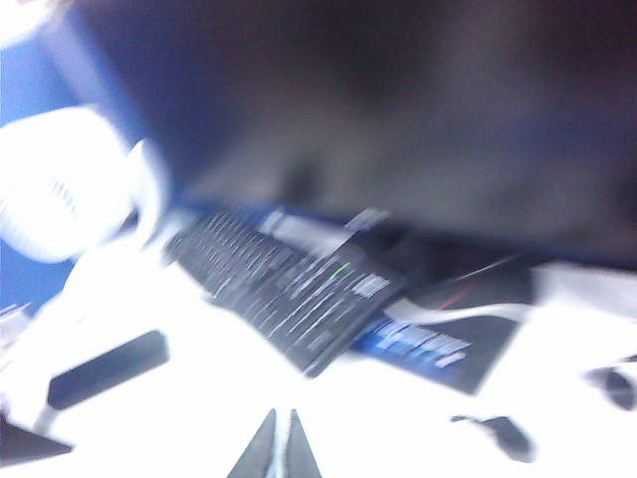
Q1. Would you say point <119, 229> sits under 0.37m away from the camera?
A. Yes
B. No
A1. B. No

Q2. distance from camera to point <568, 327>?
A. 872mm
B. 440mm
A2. B. 440mm

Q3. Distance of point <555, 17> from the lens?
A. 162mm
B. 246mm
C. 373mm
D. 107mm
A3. B. 246mm

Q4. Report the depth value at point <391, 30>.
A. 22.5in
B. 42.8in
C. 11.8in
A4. C. 11.8in

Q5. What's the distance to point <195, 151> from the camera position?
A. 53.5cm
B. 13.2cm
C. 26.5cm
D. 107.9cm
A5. A. 53.5cm

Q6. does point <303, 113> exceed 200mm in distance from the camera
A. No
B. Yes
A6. B. Yes

